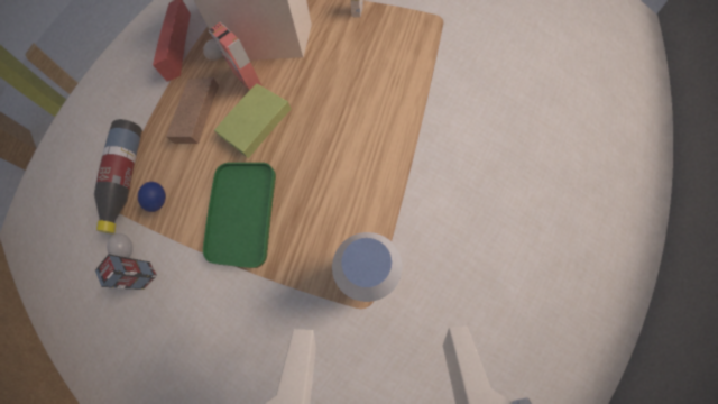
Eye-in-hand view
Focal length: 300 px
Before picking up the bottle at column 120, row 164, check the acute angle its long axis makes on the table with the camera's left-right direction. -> around 88°
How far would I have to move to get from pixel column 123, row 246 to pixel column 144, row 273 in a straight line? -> around 0.05m
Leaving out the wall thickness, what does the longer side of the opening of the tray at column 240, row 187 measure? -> around 0.12m
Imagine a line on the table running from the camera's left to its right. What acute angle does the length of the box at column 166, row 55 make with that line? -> around 77°
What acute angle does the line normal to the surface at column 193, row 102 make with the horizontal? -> around 90°
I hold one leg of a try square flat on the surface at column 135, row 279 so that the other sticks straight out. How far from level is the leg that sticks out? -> around 0°
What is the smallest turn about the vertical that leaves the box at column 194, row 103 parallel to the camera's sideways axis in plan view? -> around 84°
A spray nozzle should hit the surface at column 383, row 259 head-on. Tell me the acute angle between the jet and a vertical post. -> around 0°
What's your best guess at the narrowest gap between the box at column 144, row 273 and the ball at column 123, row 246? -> around 0.02m
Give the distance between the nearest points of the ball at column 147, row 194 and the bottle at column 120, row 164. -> around 0.03m
